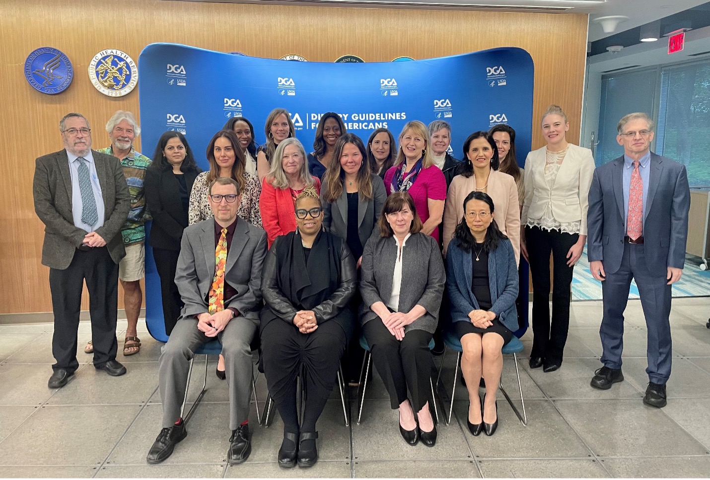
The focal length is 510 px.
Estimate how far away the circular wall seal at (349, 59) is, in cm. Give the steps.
Opposite edges: (334, 60), (364, 60)
True span ≈ 26.6 cm
Span in the image = 364 - 334 = 30 px
Depth = focal length · true span / span in the image = 510 · 26.6 / 30 = 452.2 cm
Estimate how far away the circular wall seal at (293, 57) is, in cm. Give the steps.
Opposite edges: (279, 59), (308, 60)
True span ≈ 25.6 cm
Span in the image = √((308 - 279)² + (60 - 59)²) = 29 px
Depth = focal length · true span / span in the image = 510 · 25.6 / 29 = 450.2 cm
